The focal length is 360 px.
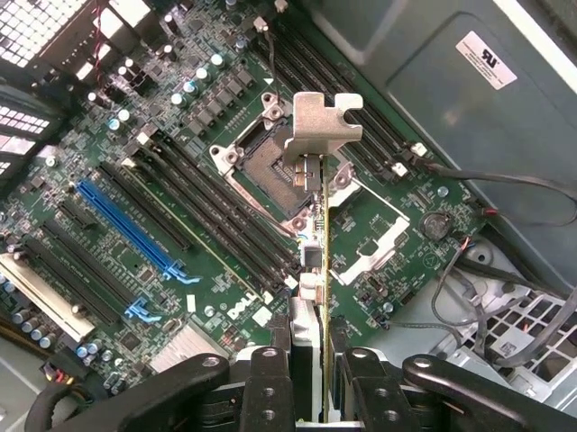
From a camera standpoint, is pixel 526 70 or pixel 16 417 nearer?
pixel 526 70

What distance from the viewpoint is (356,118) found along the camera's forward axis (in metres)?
0.267

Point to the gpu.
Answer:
[322, 261]

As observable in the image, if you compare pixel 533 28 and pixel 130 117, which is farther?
pixel 130 117

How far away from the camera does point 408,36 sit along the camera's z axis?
19.5 centimetres

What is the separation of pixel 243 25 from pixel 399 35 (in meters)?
0.121

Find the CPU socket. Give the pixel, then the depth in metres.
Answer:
(266, 175), 0.269 metres

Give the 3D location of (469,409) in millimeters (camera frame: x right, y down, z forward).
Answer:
(46, 48, 89)

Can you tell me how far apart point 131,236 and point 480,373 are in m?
0.248

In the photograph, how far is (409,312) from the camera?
29.1 cm

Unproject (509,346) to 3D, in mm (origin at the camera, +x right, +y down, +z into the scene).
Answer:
(162, 92, 256)

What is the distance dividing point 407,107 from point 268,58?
0.110 metres

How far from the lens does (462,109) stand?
208 millimetres

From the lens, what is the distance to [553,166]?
184 mm

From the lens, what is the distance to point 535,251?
0.278 m

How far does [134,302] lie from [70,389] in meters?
0.068

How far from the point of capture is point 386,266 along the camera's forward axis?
0.280m

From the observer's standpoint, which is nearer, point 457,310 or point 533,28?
point 533,28

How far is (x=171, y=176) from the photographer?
266 millimetres
